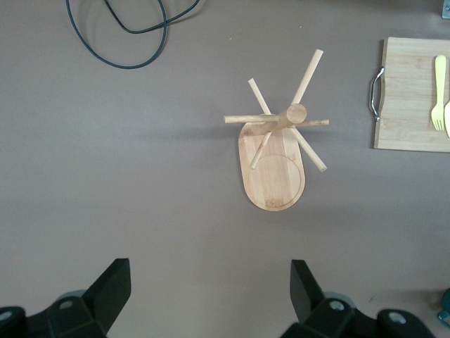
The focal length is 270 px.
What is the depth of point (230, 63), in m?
0.60
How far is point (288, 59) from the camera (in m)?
0.60
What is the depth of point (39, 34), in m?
0.60
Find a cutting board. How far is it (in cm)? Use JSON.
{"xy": [403, 128], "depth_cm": 59.6}
